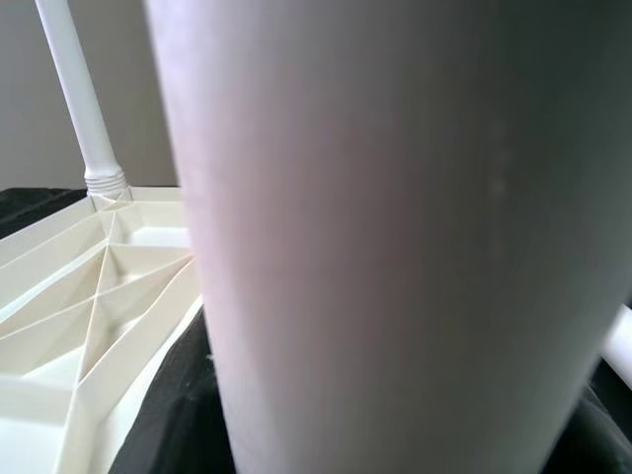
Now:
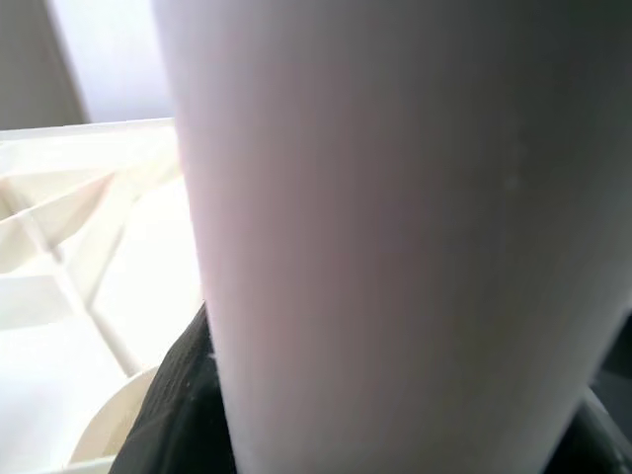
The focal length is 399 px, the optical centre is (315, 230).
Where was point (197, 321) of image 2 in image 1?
on the gripper
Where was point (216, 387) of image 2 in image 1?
on the gripper
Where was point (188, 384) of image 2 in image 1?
on the gripper
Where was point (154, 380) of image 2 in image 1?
on the gripper
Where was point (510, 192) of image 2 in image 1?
moved
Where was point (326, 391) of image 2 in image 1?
out of view
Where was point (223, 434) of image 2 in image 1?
on the gripper
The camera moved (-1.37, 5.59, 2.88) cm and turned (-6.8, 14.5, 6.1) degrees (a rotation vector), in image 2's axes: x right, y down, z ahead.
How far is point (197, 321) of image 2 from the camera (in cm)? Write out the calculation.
Match in image 1: it moves with the camera, so can't triangulate
Depth ≈ 6.5 cm
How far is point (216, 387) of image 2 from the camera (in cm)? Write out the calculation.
Match in image 1: it moves with the camera, so can't triangulate
Depth ≈ 6.0 cm
